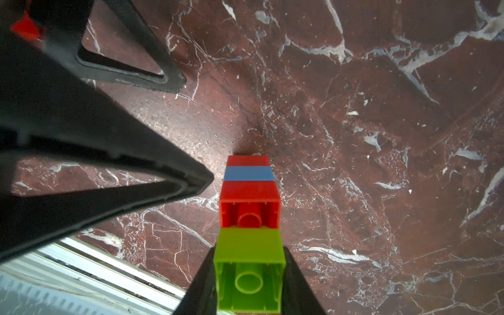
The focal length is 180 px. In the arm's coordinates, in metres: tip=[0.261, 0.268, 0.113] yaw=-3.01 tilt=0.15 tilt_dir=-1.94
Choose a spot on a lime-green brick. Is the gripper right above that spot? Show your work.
Lime-green brick: pixel (249, 258)
Going straight down, the gripper lands at: (249, 255)
Offset right in the picture: about -0.001 m
Offset up in the picture: about 0.013 m
Picture right, in the arm's axes = (cos(yaw), sin(yaw)) = (cos(-3.01), sin(-3.01)) = (-0.991, -0.131)
Picture up, in the arm's axes = (-sin(yaw), cos(yaw)) = (0.131, -0.991)
Move = offset right * picture right + offset up * picture up = -0.001 * (-0.991, -0.131) + 0.013 * (0.131, -0.991) = (0.003, -0.013) m
Goal = tip + move = (0.261, 0.268) + (0.003, -0.013) = (0.264, 0.255) m
Length of the move = sqrt(0.003^2 + (-0.013)^2) = 0.013 m
Lined up (within 0.02 m)? 0.013 < 0.02, so yes
